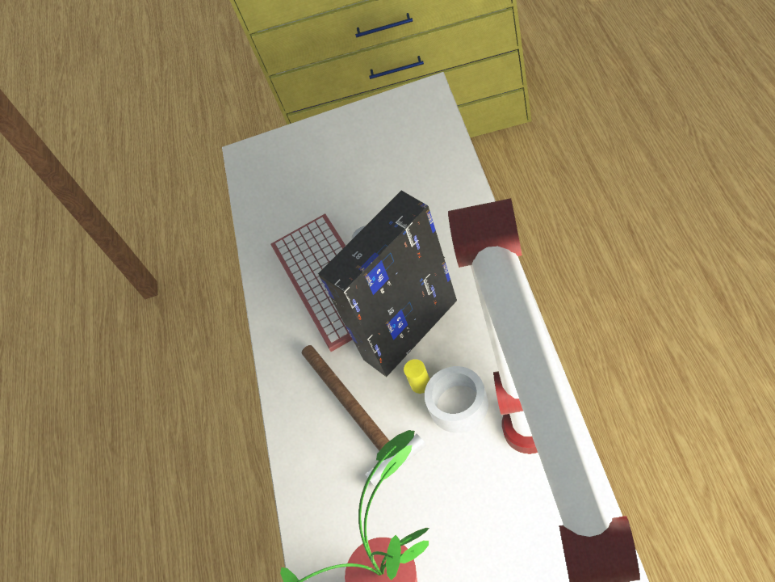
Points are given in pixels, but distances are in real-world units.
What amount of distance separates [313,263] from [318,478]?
1.453 ft

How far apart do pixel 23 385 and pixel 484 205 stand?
2245 millimetres

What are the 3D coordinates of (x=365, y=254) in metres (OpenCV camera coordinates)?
(-0.035, -0.057, 1.327)

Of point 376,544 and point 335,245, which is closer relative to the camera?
point 376,544

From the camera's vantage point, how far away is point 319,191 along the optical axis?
1814mm

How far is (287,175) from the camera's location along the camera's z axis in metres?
1.862

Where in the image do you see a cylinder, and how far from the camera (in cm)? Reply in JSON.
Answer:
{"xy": [416, 375], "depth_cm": 144.9}

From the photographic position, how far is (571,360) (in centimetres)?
234.2

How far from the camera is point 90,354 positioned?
108.05 inches

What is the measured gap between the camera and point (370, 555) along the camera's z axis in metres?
1.138

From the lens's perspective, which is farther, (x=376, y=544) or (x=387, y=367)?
(x=387, y=367)

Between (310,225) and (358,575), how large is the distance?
753 millimetres

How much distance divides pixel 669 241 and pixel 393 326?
132.0 cm

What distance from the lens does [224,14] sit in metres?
3.582

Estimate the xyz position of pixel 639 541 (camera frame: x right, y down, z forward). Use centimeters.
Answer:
(60.7, 60.1, 204.1)

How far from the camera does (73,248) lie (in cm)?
302.7

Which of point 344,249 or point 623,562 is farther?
point 344,249

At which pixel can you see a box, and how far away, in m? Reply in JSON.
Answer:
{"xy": [391, 283], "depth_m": 1.384}

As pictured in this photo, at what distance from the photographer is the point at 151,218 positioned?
301.8 centimetres
